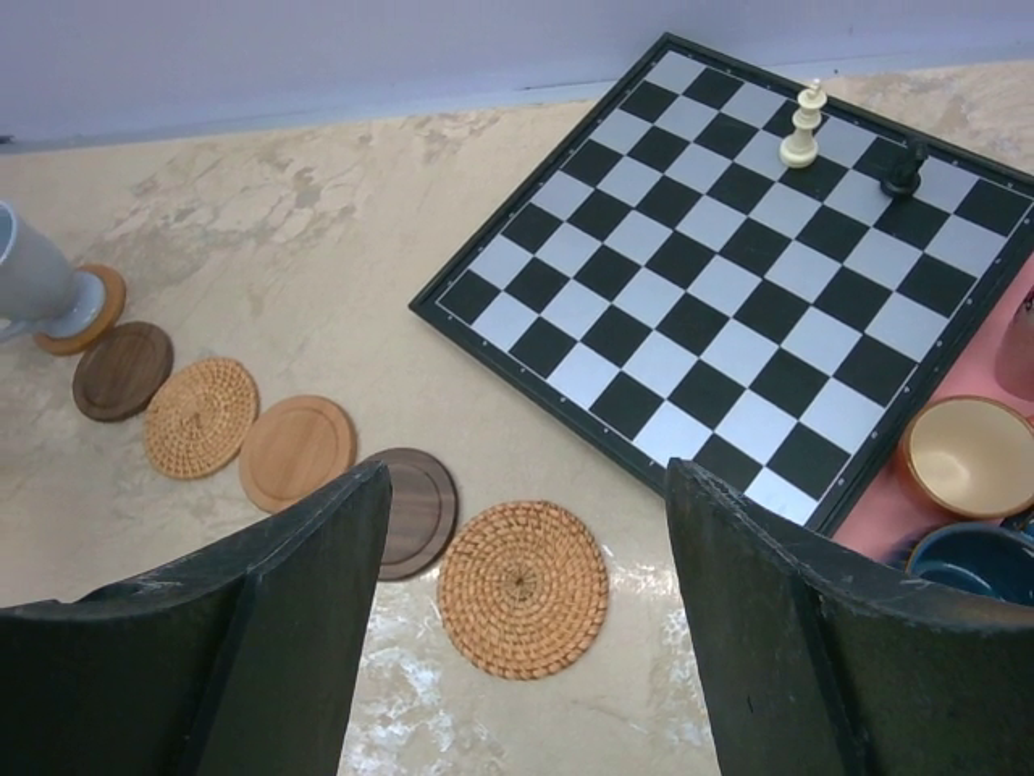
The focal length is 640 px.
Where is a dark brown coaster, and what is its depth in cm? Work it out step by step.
Pixel: (126, 364)
Edge pixels: (86, 414), (159, 329)
Apparent size = √((159 - 86)² + (414 - 329)²) = 112 px
Physical size ≈ 8.8 cm
Distance from the camera = focal length · physical size / apparent size = 640 · 8.8 / 112 = 50.3 cm
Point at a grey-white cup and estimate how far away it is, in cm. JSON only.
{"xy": [49, 298], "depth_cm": 50.7}
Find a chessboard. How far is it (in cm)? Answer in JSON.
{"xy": [740, 314], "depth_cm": 41.2}
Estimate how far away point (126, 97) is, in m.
0.634
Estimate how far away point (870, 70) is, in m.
0.492
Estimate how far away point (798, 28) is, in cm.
50.0
